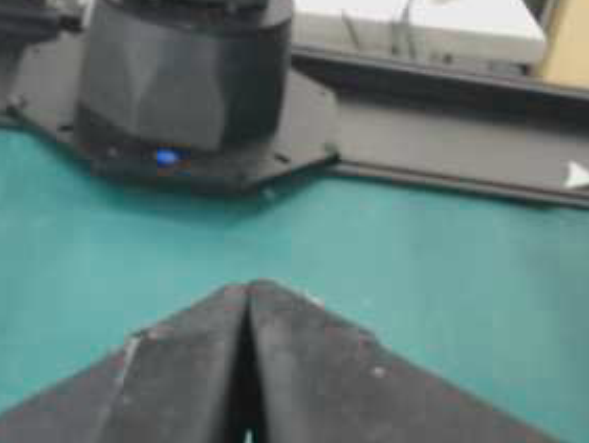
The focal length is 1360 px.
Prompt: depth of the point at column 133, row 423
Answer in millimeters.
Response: Roughly 106 millimeters

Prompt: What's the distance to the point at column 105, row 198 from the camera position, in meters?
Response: Roughly 0.761 meters

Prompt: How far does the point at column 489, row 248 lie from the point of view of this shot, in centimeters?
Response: Roughly 78.2 centimeters

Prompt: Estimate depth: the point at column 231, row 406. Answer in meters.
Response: Roughly 0.127 meters

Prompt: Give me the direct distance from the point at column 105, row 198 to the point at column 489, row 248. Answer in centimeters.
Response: Roughly 22.0 centimeters

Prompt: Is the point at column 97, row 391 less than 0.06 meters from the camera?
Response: No

